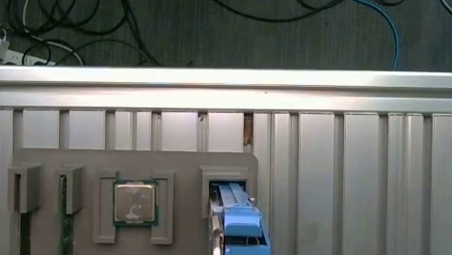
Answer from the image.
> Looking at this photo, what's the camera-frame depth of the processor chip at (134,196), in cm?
The depth is 30.7 centimeters.
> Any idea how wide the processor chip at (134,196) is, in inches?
About 1.3 inches, judging by the image.
